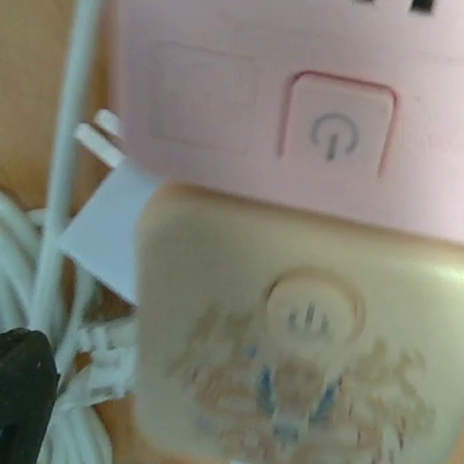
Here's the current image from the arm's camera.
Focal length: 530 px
Q: lateral offset of the pink power strip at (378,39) from the gripper fingers? Report lengths in mm.
A: right by 9
